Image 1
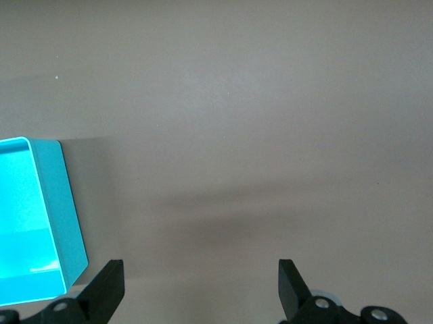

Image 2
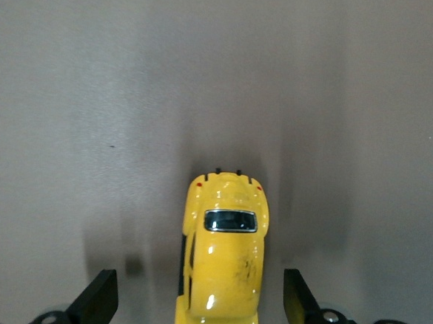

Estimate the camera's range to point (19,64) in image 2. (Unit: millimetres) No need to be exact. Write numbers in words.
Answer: one hundred forty-six millimetres
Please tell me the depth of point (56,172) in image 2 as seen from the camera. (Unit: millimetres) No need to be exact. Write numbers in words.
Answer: one hundred fifty-one millimetres
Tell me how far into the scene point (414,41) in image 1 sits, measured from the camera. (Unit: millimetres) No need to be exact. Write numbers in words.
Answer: five hundred nineteen millimetres
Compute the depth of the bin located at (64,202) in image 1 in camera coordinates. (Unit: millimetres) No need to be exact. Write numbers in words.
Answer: five hundred fifty-two millimetres
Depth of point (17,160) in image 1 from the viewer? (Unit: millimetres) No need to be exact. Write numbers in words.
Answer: five hundred seventy-two millimetres
